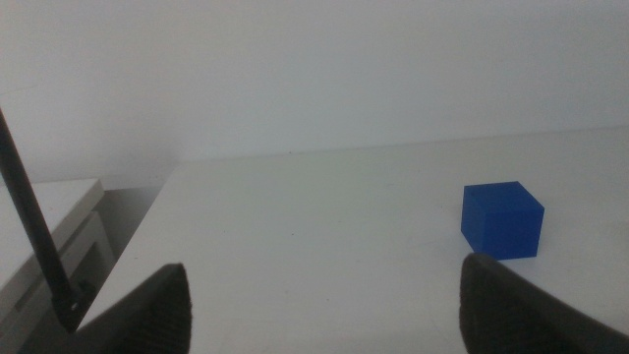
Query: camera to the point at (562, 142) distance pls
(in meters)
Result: approx. 0.614 meters
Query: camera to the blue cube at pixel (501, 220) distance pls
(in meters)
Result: approx. 0.375 meters
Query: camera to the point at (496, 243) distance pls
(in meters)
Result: approx. 0.386 meters
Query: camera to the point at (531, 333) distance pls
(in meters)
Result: approx. 0.085 meters
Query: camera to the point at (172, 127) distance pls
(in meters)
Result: approx. 0.647 meters
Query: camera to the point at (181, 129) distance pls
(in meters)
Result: approx. 0.649 meters
